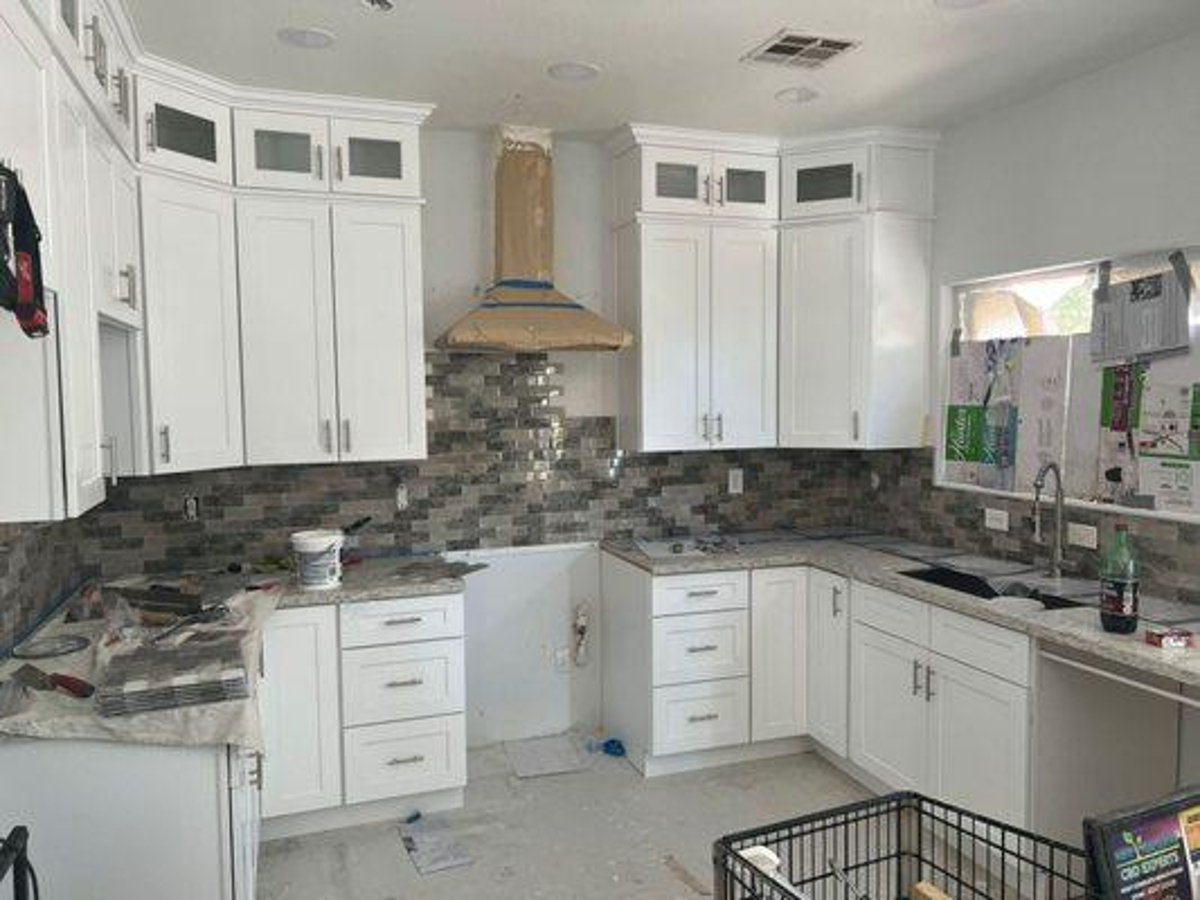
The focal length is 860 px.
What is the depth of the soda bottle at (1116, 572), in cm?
239.3
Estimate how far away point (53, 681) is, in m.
2.064
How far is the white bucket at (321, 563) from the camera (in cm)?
310.7
